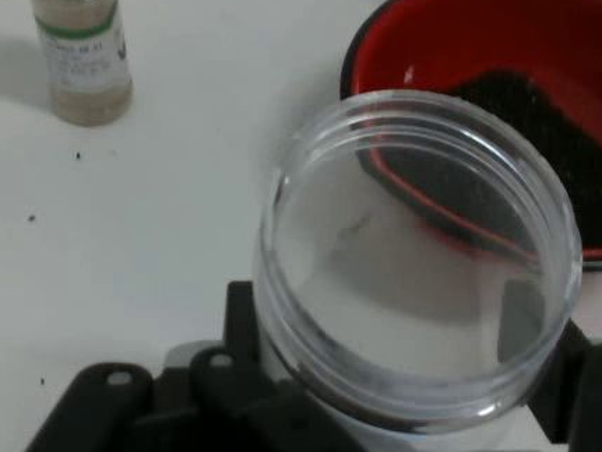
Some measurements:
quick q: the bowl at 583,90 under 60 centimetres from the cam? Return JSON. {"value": true}
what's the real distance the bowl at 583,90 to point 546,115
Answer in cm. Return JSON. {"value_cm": 2.0}
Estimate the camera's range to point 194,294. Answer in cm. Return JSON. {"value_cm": 34.4}
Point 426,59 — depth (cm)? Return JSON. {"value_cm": 38.7}
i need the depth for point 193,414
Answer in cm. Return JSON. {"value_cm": 13.8}
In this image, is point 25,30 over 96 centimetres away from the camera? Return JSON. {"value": false}
